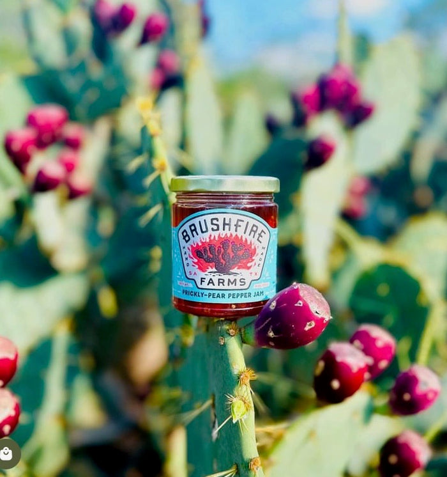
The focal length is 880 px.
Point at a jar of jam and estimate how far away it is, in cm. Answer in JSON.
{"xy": [223, 245], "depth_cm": 57.9}
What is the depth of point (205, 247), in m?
0.583
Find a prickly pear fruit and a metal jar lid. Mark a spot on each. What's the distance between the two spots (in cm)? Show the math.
Prickly pear fruit: pixel (290, 318), depth ≈ 55.2 cm
Metal jar lid: pixel (224, 183), depth ≈ 58.1 cm
Gap in the image plane ≈ 9.6 cm
Depth gap = 58.1 − 55.2 = 2.9 cm
Straight-line distance = √(gap in the image plane² + depth gap²) = √(9.6² + 2.9²) = 10.0 cm
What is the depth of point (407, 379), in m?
0.664
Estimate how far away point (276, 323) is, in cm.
55.6
